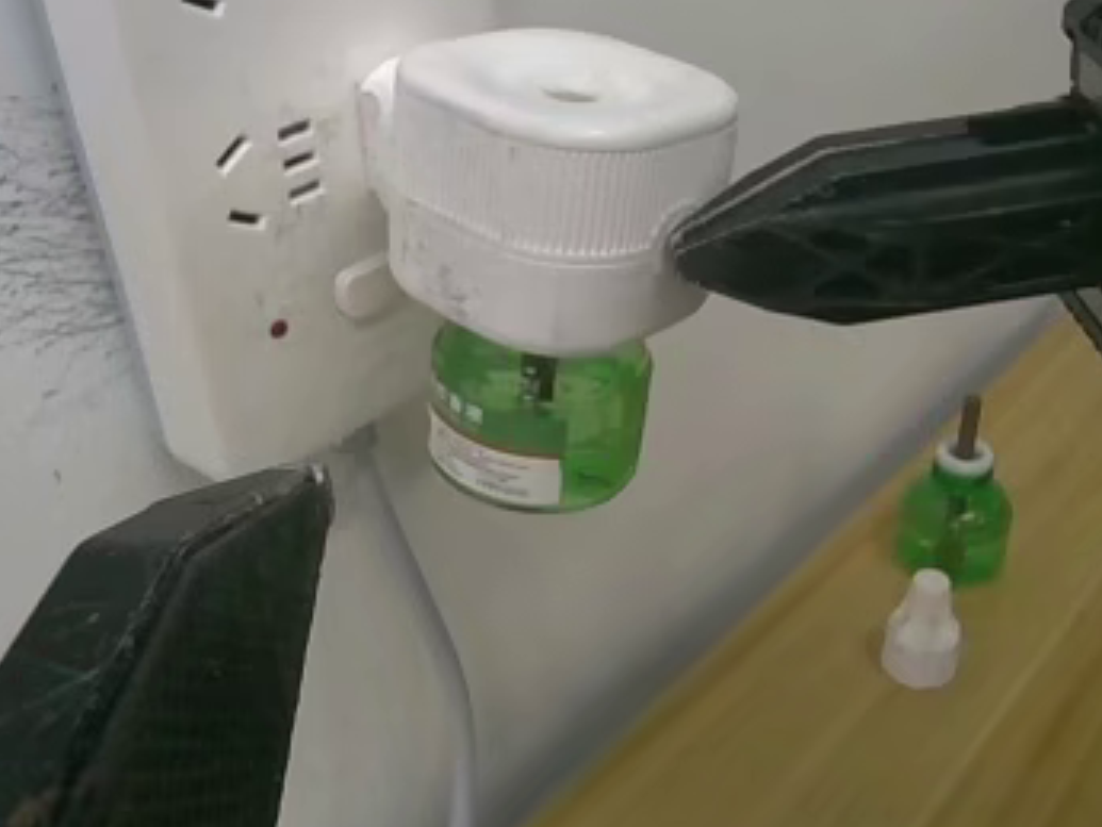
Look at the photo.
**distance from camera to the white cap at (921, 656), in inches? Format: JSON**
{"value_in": 15.1}

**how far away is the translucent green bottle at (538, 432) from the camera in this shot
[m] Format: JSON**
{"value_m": 0.215}

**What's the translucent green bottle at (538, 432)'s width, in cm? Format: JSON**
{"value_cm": 3.8}

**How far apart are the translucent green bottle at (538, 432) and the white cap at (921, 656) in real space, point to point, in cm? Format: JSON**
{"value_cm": 20.8}

